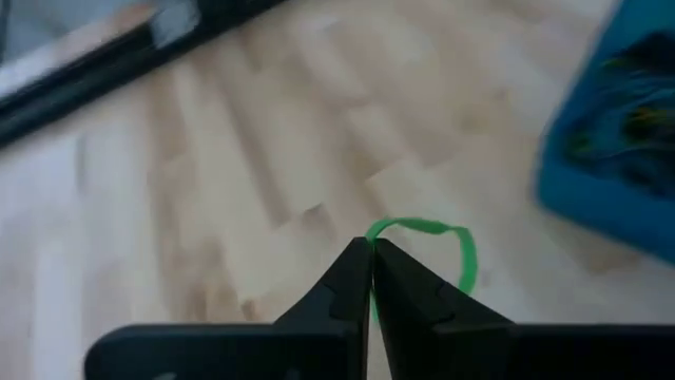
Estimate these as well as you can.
[INFO] the point at (x=448, y=202) camera depth: 26cm
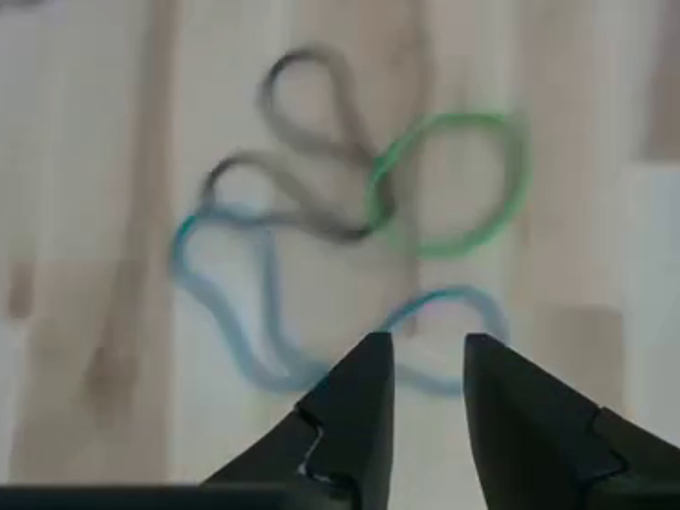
[INFO] the point at (x=459, y=339) camera depth: 21cm
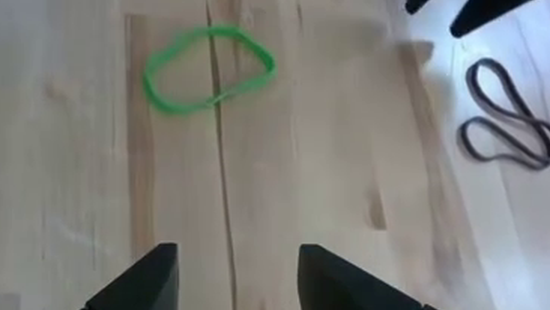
[INFO] the point at (x=462, y=77) camera depth: 33cm
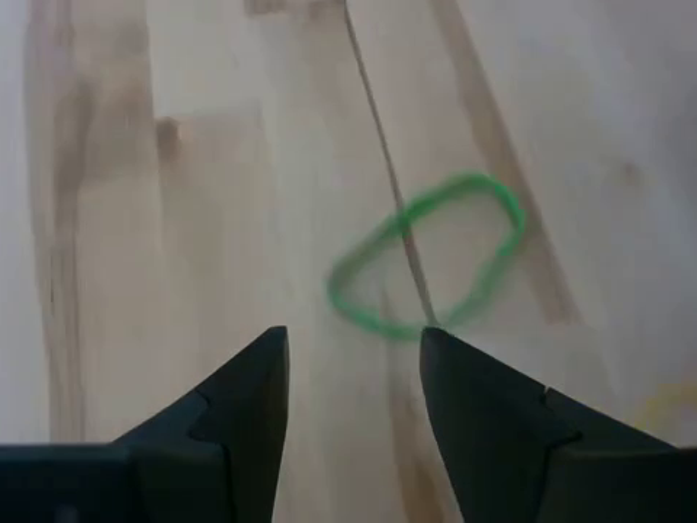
[INFO] the point at (x=575, y=100) camera depth: 18cm
